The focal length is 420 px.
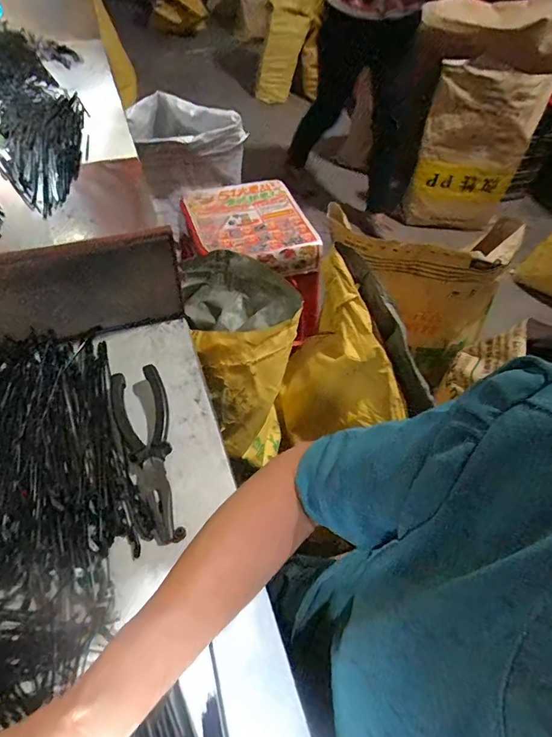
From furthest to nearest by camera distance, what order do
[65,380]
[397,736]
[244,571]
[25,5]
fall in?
[25,5] → [65,380] → [244,571] → [397,736]

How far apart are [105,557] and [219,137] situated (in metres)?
1.183

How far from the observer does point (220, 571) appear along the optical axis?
282 millimetres

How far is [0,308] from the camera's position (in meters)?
0.437

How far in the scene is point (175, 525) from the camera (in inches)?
14.69

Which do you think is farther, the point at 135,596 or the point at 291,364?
the point at 291,364

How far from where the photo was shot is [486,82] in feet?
4.456

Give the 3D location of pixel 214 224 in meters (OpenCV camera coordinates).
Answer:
(-0.154, -0.359, 1.043)

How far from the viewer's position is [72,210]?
634 millimetres

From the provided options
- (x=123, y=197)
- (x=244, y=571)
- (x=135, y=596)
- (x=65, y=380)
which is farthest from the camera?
(x=123, y=197)

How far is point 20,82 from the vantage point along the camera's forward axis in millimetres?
851

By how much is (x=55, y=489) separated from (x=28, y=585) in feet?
0.252

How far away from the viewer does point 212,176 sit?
4.325 feet

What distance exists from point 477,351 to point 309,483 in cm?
69.0

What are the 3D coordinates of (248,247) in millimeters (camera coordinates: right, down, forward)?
(-65, -287, 996)

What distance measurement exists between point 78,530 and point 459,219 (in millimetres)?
1957

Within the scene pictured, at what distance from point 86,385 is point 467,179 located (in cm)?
166.1

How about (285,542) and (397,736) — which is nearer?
(397,736)

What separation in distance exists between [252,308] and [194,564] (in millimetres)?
538

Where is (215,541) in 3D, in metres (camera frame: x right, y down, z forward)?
(-0.042, 0.121, 0.293)

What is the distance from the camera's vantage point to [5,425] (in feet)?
1.333

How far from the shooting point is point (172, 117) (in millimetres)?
1280
